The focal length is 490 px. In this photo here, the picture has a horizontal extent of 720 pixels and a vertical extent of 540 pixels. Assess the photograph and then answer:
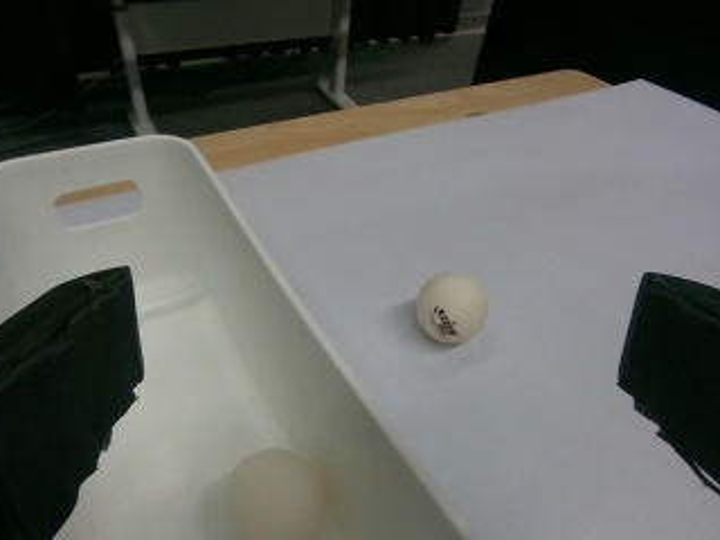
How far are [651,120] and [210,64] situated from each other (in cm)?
198.1

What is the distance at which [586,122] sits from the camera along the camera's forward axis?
1.755 ft

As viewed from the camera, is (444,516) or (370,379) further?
(370,379)

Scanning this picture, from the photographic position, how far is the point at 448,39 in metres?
2.648

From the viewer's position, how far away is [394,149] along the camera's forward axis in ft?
1.479

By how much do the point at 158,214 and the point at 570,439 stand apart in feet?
0.811

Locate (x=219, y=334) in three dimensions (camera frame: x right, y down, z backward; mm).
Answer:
(-79, 36, -269)

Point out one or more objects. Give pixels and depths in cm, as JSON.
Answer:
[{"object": "loose ball", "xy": [451, 307], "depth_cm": 26.4}]

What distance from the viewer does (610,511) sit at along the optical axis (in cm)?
22.6

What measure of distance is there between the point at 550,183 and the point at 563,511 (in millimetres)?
290

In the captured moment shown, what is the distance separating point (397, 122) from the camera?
53.6 centimetres

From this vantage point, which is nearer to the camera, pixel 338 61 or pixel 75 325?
pixel 75 325

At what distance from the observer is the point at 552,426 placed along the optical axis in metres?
0.255

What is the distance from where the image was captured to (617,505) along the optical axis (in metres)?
0.229

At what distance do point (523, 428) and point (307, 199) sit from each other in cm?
22.3

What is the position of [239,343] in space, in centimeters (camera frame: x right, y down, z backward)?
(-6.3, 3.8, -25.3)

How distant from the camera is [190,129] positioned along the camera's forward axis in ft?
5.599

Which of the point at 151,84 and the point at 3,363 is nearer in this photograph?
the point at 3,363
